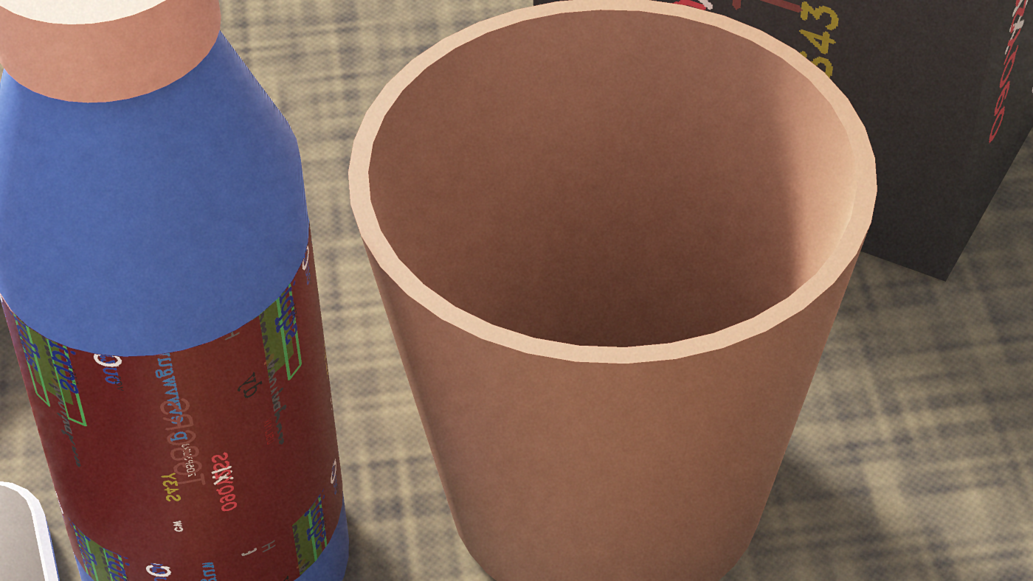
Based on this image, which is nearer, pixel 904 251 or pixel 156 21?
pixel 156 21

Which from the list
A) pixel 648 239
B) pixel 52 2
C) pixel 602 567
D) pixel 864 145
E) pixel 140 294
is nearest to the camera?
pixel 52 2

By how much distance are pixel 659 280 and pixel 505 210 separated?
0.107 feet

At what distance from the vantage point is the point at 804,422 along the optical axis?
1.274 ft

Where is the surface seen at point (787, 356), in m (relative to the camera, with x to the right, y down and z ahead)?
(0.039, 0.010, 0.310)

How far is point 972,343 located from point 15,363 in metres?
0.180

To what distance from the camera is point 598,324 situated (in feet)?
1.268

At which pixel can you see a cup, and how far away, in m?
(613, 242), 0.375 m

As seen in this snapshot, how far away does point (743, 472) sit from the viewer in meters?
0.333

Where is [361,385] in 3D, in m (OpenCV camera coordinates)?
(-0.029, 0.018, 0.396)

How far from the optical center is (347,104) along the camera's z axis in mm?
450

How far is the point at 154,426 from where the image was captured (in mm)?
309

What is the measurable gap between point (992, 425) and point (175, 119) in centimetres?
17.5

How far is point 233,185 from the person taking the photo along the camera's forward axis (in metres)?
0.289

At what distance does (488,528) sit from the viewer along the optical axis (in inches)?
13.75

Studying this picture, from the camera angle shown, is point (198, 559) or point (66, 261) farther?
point (198, 559)

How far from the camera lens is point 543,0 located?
0.414 m

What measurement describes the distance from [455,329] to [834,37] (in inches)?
4.62
